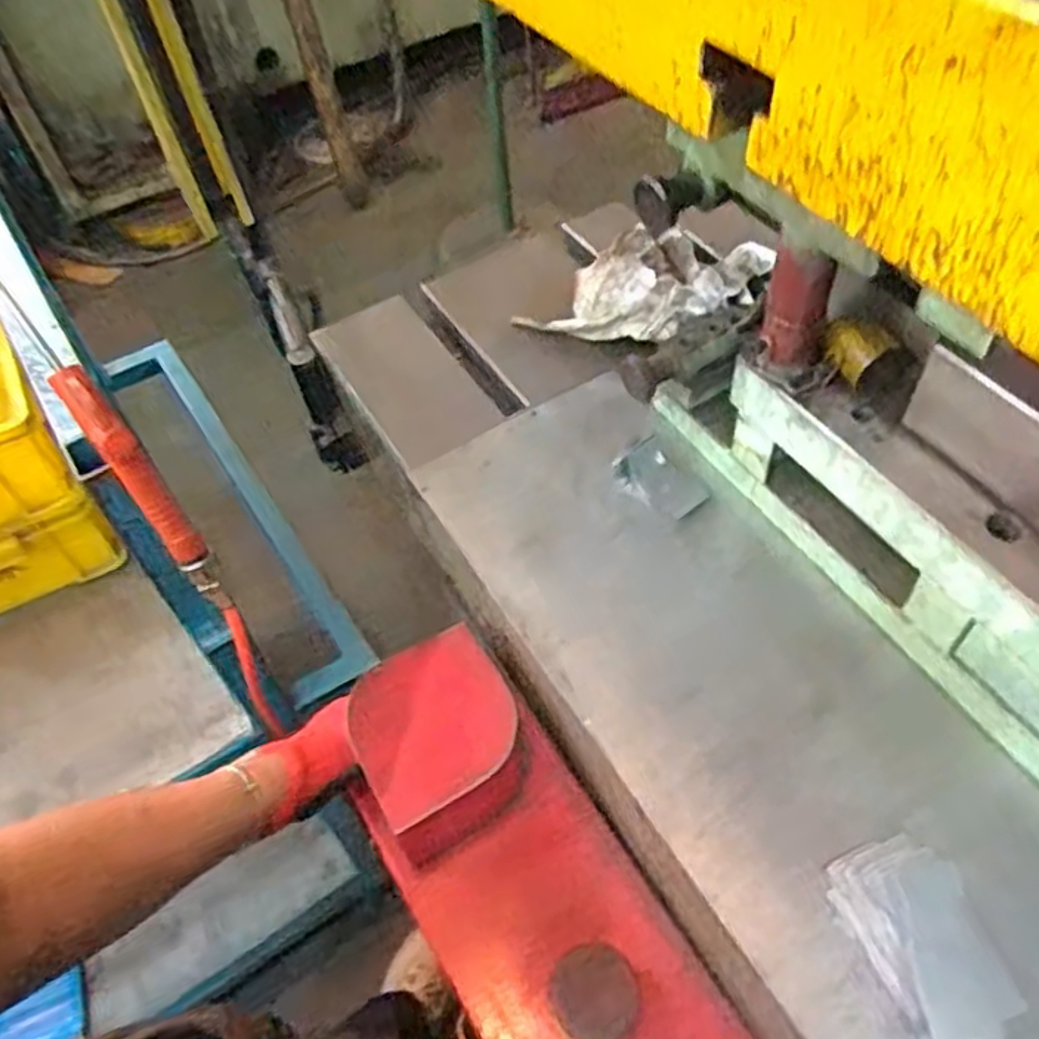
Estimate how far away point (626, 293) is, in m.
0.824
